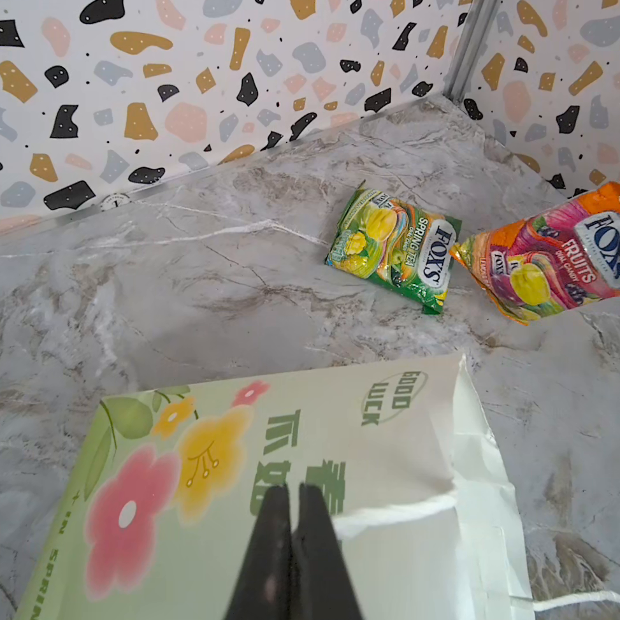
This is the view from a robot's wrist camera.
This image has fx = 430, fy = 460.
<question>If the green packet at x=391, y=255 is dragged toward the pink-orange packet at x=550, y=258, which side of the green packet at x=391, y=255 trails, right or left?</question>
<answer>left</answer>
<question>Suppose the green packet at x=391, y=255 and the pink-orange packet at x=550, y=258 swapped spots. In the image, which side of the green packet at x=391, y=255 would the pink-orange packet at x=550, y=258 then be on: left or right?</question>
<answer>left</answer>
